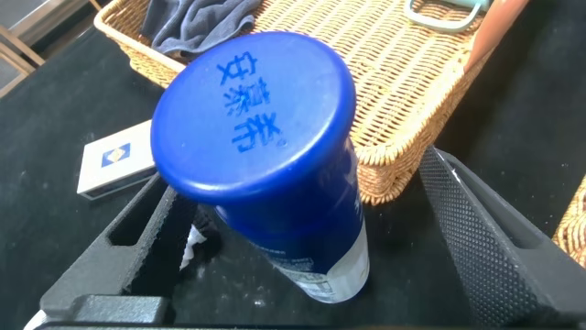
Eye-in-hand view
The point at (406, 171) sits 21.6 cm from the camera.
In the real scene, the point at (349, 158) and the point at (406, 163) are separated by 14.3 cm, point to point.
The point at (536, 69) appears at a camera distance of 24.4 cm.
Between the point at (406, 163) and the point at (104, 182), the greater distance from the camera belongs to the point at (104, 182).
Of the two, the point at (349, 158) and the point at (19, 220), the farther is the point at (19, 220).
